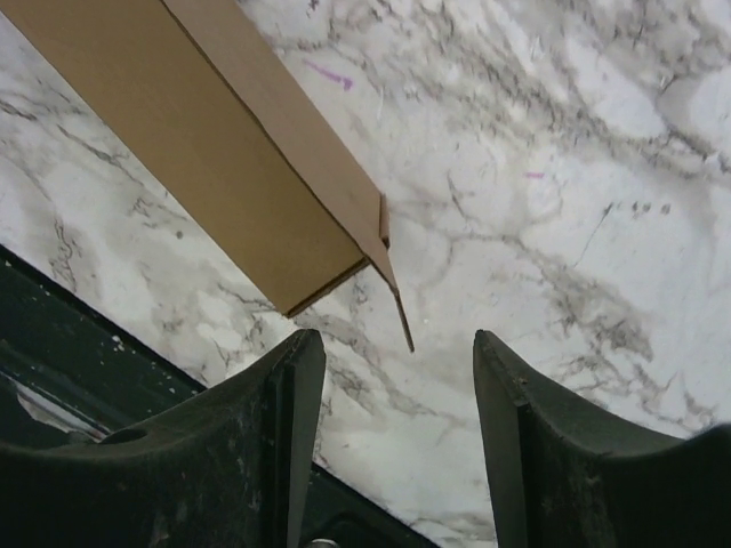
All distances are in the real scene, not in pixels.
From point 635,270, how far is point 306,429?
24.6 centimetres

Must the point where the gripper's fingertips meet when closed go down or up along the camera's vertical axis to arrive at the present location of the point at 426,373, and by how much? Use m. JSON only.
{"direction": "down", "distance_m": 0.044}

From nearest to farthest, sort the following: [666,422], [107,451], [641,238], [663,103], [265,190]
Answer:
1. [107,451]
2. [265,190]
3. [663,103]
4. [641,238]
5. [666,422]

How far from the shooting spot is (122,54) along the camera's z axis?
16.7 cm

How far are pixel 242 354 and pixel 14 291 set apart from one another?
131 mm

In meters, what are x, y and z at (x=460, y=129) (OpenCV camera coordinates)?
(0.052, -0.078, 0.263)

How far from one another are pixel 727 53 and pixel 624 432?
27.3 centimetres

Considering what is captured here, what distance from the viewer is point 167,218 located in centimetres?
28.4

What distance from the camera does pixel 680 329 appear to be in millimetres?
301

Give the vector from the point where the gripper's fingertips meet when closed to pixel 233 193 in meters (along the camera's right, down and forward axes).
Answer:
(-0.056, -0.048, 0.033)

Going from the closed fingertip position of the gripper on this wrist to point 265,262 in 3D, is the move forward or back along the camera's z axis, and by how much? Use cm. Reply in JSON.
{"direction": "forward", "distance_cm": 4.3}

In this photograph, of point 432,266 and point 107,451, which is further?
point 432,266

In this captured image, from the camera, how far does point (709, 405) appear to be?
0.320 m

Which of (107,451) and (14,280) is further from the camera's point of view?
(14,280)

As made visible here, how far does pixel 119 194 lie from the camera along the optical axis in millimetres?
280

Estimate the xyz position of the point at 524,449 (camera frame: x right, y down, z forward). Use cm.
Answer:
(2.5, 2.8, 7.7)

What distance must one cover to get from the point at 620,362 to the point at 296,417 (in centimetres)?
27.0

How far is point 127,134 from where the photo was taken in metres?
0.177

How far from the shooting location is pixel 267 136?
0.171m

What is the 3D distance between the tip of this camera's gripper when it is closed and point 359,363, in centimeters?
16.8

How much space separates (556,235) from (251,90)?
0.187 metres

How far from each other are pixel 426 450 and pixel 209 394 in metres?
0.266

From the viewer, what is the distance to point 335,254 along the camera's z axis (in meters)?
0.188

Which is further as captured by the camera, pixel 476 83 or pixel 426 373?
pixel 426 373

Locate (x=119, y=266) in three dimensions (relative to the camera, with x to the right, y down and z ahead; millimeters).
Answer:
(-138, -4, 294)

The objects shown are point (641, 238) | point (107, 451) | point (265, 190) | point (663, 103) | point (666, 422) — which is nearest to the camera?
point (107, 451)

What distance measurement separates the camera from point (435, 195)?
0.903 feet
